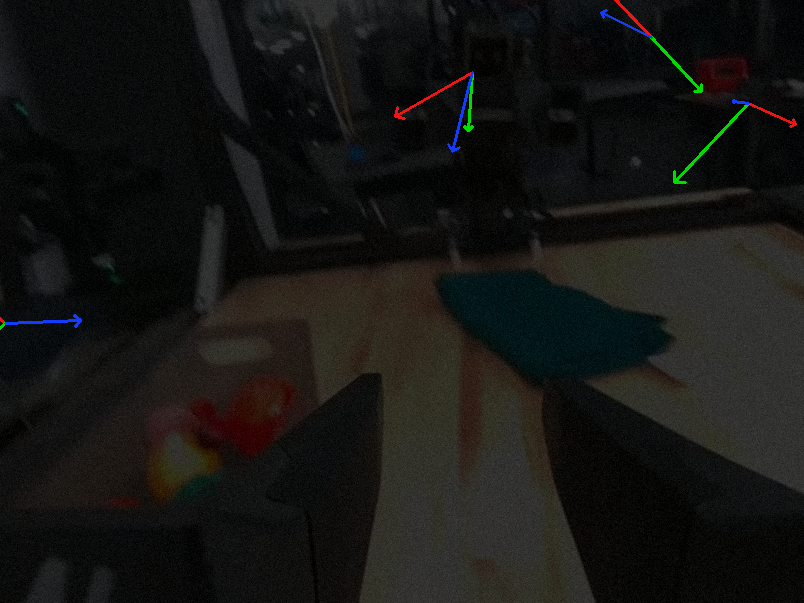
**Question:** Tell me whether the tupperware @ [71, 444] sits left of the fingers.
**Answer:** yes

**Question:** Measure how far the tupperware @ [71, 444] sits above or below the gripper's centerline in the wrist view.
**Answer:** Nudge it 15.1 centimeters down.

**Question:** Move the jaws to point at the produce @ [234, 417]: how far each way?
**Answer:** 13.9 centimeters to the left and 15.2 centimeters down.

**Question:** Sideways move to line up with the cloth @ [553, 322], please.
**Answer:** From here, 11.3 centimeters to the right.

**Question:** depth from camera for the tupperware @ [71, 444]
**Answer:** Looks like 34.5 centimeters.

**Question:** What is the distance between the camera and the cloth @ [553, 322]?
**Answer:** Roughly 50.7 centimeters.

